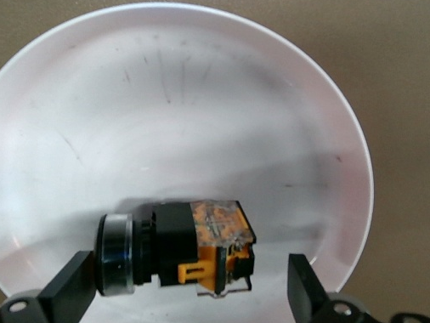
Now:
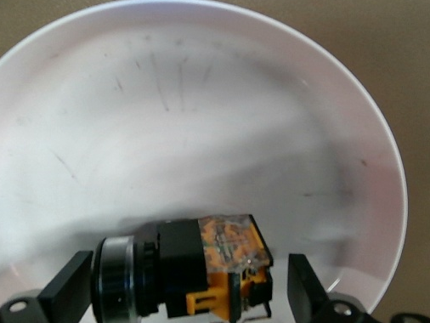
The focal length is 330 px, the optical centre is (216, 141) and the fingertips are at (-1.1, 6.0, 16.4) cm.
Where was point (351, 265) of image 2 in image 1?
[324, 250]
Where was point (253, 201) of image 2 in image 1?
[240, 188]
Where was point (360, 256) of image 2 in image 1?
[332, 242]
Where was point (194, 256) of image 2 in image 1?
[187, 231]
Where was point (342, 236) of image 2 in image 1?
[317, 224]
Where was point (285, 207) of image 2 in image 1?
[268, 195]
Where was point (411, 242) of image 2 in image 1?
[376, 231]
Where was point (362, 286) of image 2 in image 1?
[332, 269]
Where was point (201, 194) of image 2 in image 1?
[194, 180]
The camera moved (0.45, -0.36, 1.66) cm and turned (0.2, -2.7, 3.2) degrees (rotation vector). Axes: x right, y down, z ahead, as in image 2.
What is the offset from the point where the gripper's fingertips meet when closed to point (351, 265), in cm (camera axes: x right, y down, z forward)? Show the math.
Same point in image 1: (324, 250)
Lens distortion: small
Corrected for the turn = (324, 250) rotated by (-0.2, 2.7, -3.2) degrees = (348, 246)
Parallax in y = 246 - 265 = -19 px
Pixels from centre = 246 - 141 = 105 px
Depth = (focal length × move down - pixels from centre × move ahead) / parallax = (330 × (-0.36) - 105 × 1.66) / (-19) = (-118.8 - 174.3) / (-19) = -293.1 / (-19) = 15.4 cm
Right of the camera = (x - centre x) × depth / focal length = (351 - 216) × 15.4 / 330 = 6.3 cm
Down from the camera = (y - centre y) × depth / focal length = (265 - 141) × 15.4 / 330 = 5.8 cm
Offset = (right, down, depth) - fingertips = (6.3, 5.8, 15.4) - (-1.1, 6.0, 16.4) = (7.4, -0.2, -1.0) cm
Between the fingers? no
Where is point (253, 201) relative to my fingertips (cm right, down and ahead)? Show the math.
Same point in image 1: (240, 188)
Lens distortion: small
Corrected for the turn = (240, 188) rotated by (-0.2, 2.7, -3.2) degrees = (258, 188)
Parallax in y = 188 - 201 = -13 px
Pixels from centre = 188 - 141 = 47 px
Depth = (focal length × move down - pixels from centre × move ahead) / parallax = (330 × (-0.36) - 47 × 1.66) / (-13) = (-118.8 - 78.02) / (-13) = -196.82 / (-13) = 15.1 cm
Right of the camera = (x - centre x) × depth / focal length = (253 - 216) × 15.1 / 330 = 1.7 cm
Down from the camera = (y - centre y) × depth / focal length = (201 - 141) × 15.1 / 330 = 2.7 cm
Offset = (right, down, depth) - fingertips = (1.7, 2.7, 15.1) - (-1.1, 6.0, 16.4) = (2.8, -3.3, -1.3) cm
Between the fingers? no
